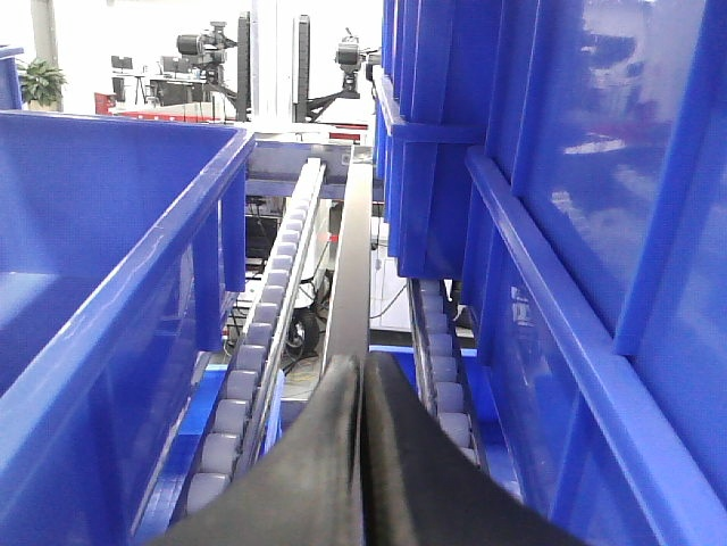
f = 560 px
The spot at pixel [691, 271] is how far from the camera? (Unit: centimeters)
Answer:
19.9 cm, roughly.
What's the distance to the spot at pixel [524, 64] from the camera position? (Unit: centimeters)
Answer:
About 42.1 cm.
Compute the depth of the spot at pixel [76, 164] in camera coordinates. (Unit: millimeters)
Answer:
Close to 540 mm.
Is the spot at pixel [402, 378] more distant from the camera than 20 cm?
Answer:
nope
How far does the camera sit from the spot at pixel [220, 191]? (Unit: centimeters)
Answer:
Close to 41.4 cm.
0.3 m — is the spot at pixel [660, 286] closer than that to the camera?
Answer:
yep
